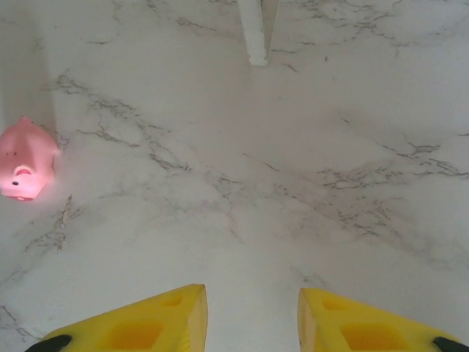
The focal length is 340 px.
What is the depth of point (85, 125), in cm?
22.9
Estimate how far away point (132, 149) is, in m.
0.22
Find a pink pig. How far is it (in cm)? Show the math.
Location: (22, 166)
Edge pixels: (0, 139), (45, 184)
Size in the image = sqrt((45 - 0)^2 + (184 - 139)^2) = 64 px
Actual size ≈ 3.7 cm
Depth = focal length * actual size / size in the image = 340 * 3.7 / 64 = 19.7 cm
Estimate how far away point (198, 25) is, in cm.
24.3
